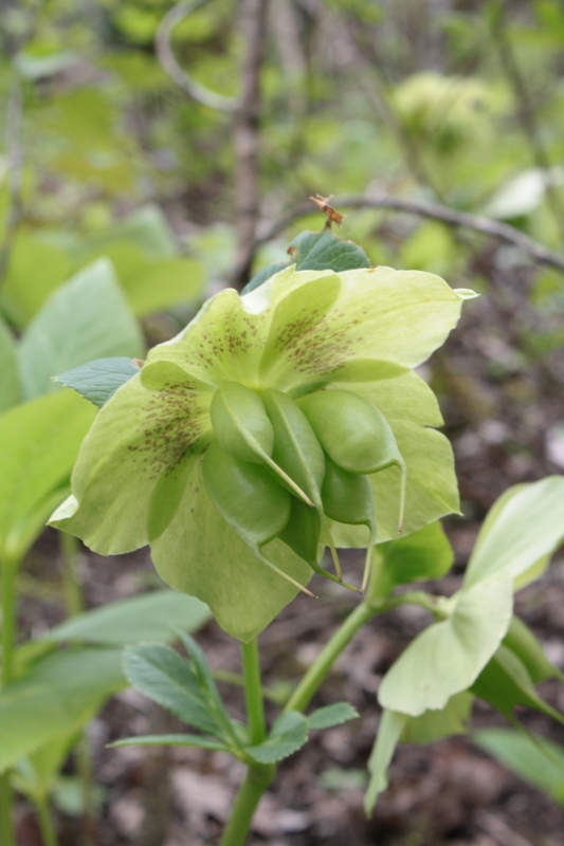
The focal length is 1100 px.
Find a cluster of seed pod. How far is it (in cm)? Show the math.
Pixel: (296, 469)
Endpoints: (212, 441), (402, 504)
Apparent size = sqrt((402 - 212)**2 + (504 - 441)**2) = 200 px
Physical size ~ 2.4 cm
Depth = focal length * physical size / apparent size = 1100 * 2.4 / 200 = 13.2 cm
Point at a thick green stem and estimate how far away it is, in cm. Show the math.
Pixel: (328, 657)
Endpoints: (290, 710), (367, 605)
Apparent size = sqrt((367 - 290)**2 + (710 - 605)**2) = 130 px
Physical size ~ 1.9 cm
Depth = focal length * physical size / apparent size = 1100 * 1.9 / 130 = 16.1 cm
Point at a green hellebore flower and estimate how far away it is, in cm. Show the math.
Pixel: (260, 359)
Endpoints: (92, 549), (467, 292)
Apparent size = sqrt((467 - 92)**2 + (549 - 292)**2) = 455 px
Physical size ~ 5.8 cm
Depth = focal length * physical size / apparent size = 1100 * 5.8 / 455 = 14.0 cm
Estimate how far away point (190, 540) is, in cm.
14.5
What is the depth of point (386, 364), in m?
0.139
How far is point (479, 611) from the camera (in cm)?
15.2
